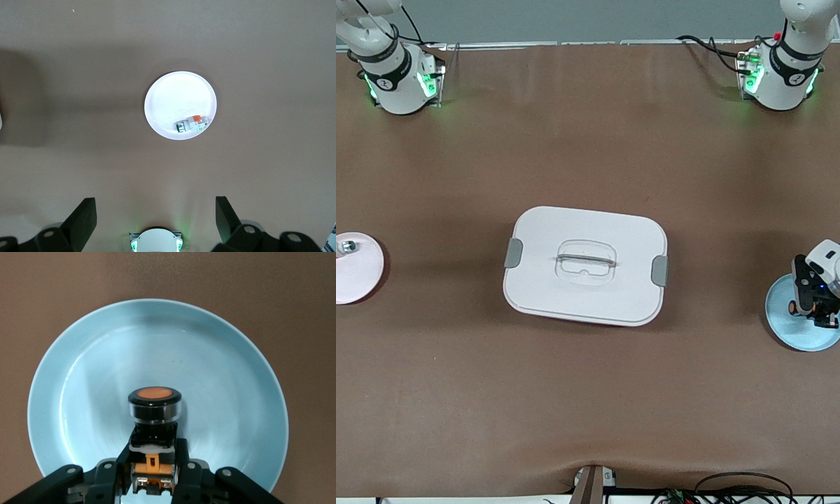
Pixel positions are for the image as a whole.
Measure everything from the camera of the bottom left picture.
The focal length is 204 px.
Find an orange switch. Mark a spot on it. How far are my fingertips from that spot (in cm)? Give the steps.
Where the fingertips would meet: at (156, 457), depth ≈ 16.4 cm
Orange switch: at (154, 419), depth ≈ 11.8 cm
Ahead = object depth − fingertip depth = 11.8 − 16.4 = -4.6 cm
Right of the fingertips ≈ 0.1 cm
Down from the fingertips ≈ -4.0 cm
Straight-line distance = √(ahead² + right² + down²) = √((-4.6)² + 0.1² + (-4.0)²) = 6.1 cm
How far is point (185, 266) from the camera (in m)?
0.140
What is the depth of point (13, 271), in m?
0.153
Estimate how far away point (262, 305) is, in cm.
13.8
